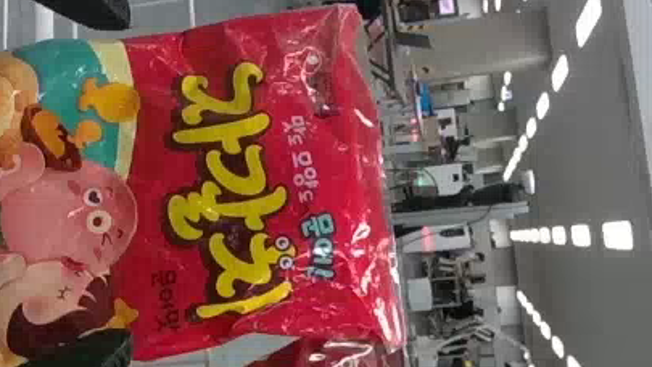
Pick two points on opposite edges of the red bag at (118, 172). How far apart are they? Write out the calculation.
Real size ≈ 14.8 cm
Edge pixels: (102, 43), (142, 357)
Apparent size = sqrt((142 - 102)^2 + (357 - 43)^2) = 317 px
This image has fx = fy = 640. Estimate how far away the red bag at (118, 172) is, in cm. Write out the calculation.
Distance = focal length * real size / apparent size = 640 * 14.8 / 317 = 29.9 cm
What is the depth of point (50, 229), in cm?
27.2
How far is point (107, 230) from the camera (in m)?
0.282
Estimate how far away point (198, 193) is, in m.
0.290
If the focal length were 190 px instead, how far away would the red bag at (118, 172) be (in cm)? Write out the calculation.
Distance = focal length * real size / apparent size = 190 * 14.8 / 317 = 8.9 cm
